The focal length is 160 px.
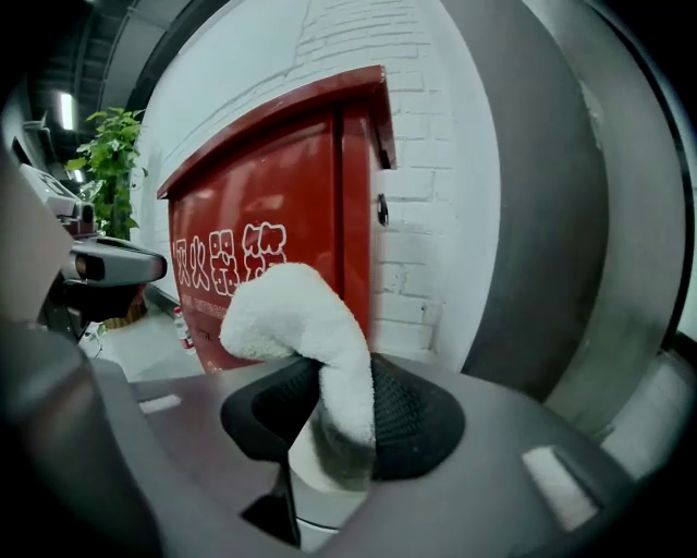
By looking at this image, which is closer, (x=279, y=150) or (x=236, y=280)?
(x=279, y=150)

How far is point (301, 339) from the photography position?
0.089 m

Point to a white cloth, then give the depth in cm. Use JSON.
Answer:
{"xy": [301, 326], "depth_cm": 8.8}

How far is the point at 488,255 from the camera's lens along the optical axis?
25.7 centimetres

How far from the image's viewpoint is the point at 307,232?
0.364ft

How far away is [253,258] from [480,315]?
1.317ft

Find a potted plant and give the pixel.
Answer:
(110, 164)

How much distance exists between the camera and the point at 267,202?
4.58 inches

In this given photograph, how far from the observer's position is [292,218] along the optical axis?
0.112 metres

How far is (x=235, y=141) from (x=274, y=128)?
42 mm

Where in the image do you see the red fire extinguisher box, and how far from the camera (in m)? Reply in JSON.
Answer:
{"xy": [284, 207], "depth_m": 0.113}

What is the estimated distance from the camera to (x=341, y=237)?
0.106 meters

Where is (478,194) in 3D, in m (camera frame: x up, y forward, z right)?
(0.151, 0.242, 0.248)

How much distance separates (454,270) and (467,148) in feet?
0.787

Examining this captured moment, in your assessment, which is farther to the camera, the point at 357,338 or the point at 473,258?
the point at 473,258

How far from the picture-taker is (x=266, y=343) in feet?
0.301

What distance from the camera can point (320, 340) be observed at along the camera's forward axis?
87 millimetres

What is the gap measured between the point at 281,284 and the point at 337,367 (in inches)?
2.24

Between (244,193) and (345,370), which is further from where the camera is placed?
(244,193)

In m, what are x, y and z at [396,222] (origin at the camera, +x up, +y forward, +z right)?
(0.103, 0.309, 0.099)
